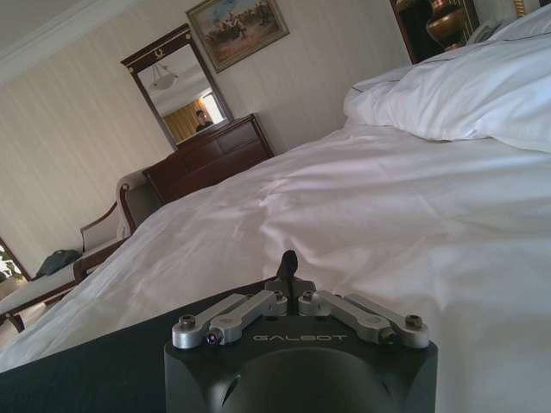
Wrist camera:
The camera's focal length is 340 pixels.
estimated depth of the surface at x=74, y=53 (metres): 3.3
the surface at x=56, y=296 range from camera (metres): 3.2
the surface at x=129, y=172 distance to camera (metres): 3.6
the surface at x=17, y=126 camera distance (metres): 3.5
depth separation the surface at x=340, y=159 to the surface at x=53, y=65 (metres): 2.6
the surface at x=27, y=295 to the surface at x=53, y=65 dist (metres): 2.3
